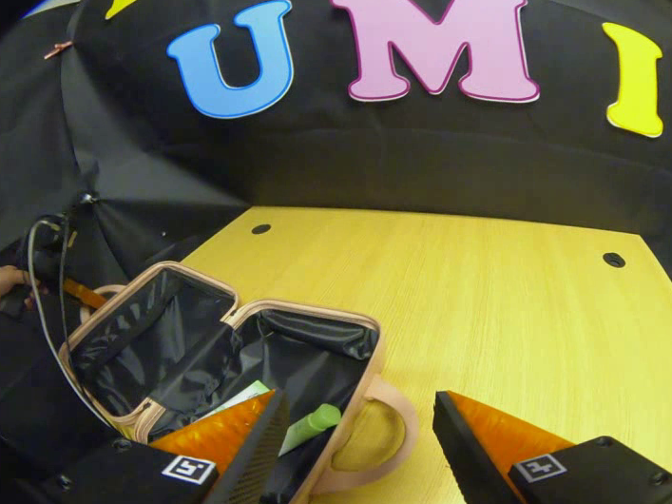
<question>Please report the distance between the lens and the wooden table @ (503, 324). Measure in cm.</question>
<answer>40.6 centimetres.</answer>
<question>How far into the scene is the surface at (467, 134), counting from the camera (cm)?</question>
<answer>53.3 centimetres.</answer>
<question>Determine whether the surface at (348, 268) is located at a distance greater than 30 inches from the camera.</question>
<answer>No.</answer>
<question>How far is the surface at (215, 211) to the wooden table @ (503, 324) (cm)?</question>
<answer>85.1 centimetres.</answer>
